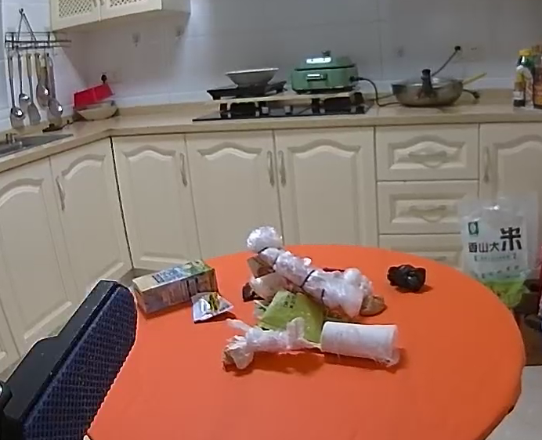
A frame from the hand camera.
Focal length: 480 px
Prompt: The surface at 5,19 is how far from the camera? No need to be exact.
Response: 2.4 m.

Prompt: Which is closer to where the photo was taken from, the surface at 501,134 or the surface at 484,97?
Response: The surface at 501,134.

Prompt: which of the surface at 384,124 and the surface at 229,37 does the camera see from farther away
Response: The surface at 229,37.

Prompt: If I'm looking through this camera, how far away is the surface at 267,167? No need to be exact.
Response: 2.3 m.

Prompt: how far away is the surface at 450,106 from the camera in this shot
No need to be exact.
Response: 2.1 m.

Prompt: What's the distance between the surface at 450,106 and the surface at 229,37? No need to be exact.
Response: 1.3 m.

